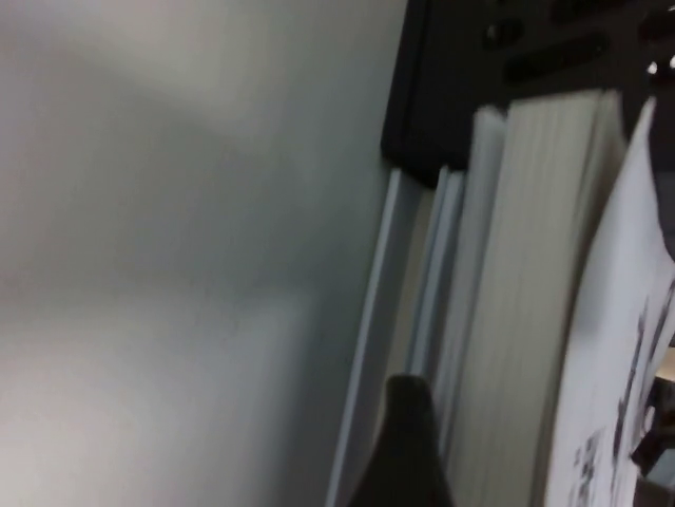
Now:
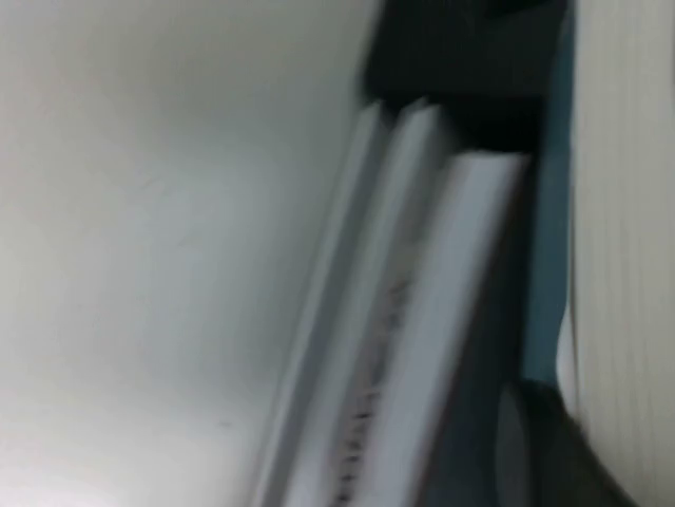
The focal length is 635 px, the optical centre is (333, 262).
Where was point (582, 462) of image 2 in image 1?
on the gripper
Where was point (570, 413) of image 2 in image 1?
on the gripper
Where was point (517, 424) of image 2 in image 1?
on the gripper
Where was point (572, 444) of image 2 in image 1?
on the gripper
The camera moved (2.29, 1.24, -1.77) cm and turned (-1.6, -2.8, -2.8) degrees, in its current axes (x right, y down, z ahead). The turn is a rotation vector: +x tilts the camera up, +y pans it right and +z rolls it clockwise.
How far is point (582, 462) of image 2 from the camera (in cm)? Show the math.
In image 1: it moves with the camera, so can't triangulate
Depth: about 8.2 cm
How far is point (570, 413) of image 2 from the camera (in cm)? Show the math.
In image 1: it moves with the camera, so can't triangulate
Depth: about 10.6 cm
